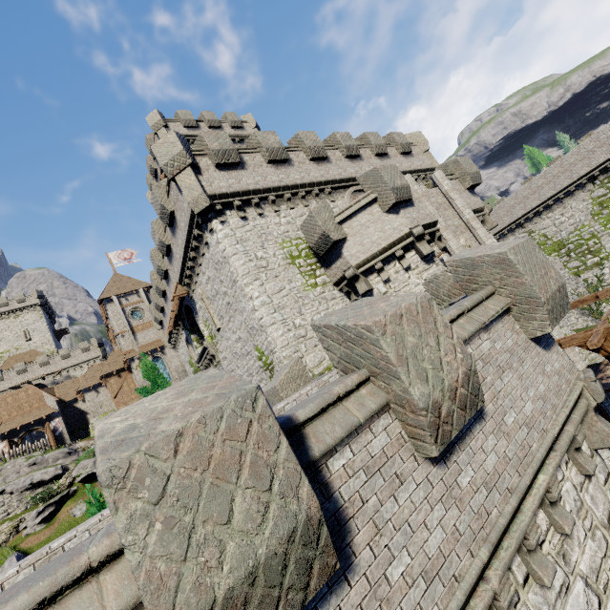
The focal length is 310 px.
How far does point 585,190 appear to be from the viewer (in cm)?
2965

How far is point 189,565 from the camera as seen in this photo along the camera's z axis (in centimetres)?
215

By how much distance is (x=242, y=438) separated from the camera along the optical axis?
8.66 feet

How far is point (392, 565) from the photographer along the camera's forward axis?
3.22 m

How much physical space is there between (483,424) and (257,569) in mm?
3832

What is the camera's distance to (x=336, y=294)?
49.5 ft

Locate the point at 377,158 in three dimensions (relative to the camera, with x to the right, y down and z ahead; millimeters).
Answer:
(5085, -10294, 21470)

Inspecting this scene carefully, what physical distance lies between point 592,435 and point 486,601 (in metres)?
4.69

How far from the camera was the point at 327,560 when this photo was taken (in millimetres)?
2690

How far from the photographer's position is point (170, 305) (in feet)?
78.0

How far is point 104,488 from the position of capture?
215 centimetres

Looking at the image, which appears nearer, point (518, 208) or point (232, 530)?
point (232, 530)

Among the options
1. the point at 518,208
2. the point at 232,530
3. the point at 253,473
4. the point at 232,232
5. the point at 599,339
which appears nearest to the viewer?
the point at 232,530

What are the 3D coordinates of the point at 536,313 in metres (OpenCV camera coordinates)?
(4.49, 0.16, 5.96)

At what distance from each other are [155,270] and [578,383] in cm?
2279

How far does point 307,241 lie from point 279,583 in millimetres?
13360

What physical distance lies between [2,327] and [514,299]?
77.9 meters

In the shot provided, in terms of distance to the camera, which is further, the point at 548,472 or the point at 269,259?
the point at 269,259

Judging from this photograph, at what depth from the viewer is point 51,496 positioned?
26.3 metres

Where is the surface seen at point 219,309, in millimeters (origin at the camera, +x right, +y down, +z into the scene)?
(-4733, 245, 16771)

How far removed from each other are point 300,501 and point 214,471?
0.79 m

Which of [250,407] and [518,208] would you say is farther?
[518,208]

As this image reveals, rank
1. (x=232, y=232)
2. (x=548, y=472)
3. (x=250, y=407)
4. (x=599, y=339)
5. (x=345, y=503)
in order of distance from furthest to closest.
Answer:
(x=232, y=232)
(x=599, y=339)
(x=548, y=472)
(x=345, y=503)
(x=250, y=407)
